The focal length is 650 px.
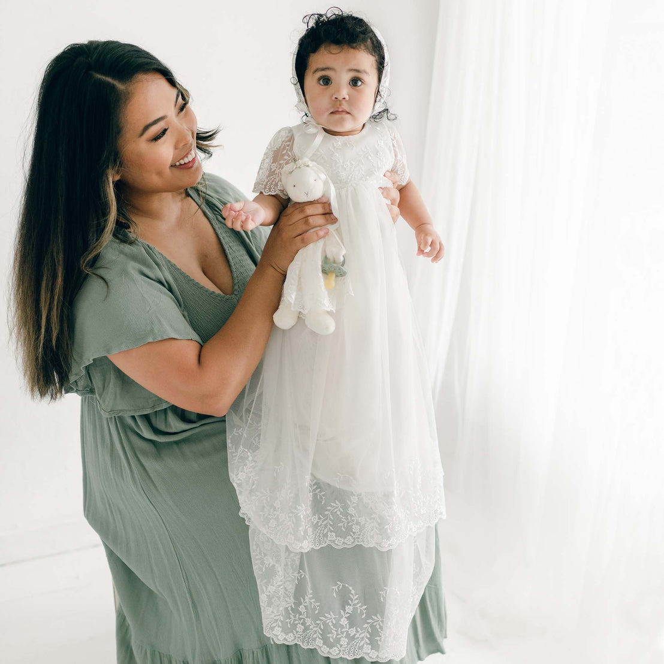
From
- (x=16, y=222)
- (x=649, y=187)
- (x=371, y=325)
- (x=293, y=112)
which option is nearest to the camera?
(x=371, y=325)

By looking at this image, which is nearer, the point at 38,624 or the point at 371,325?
the point at 371,325

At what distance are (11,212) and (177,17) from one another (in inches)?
32.3

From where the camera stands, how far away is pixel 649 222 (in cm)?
152

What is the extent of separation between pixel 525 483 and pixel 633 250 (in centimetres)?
84

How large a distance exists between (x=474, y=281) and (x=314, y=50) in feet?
4.07

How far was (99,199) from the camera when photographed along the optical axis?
3.92ft

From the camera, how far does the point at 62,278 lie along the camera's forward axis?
118 cm

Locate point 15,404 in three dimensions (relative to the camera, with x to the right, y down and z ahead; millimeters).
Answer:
(-1051, 240, 2172)

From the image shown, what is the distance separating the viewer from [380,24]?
251 cm

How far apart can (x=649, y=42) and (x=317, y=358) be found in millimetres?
1093

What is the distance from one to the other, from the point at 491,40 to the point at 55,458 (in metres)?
2.04

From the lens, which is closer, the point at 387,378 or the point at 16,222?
the point at 387,378

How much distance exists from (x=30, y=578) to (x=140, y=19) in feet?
6.20

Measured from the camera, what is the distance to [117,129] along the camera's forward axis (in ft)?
3.85

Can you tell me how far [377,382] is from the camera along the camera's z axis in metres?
1.13

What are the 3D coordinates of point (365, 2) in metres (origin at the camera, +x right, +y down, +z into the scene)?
(0.12, -1.23, 2.45)

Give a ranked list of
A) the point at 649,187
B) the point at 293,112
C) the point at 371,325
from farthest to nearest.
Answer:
the point at 293,112 → the point at 649,187 → the point at 371,325

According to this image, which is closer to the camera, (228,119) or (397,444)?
(397,444)

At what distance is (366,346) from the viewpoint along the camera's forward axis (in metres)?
1.14

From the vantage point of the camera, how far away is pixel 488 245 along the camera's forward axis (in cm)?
219

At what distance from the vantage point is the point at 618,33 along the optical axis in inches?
62.3

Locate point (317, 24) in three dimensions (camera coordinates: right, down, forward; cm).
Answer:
(-3, -57, 122)
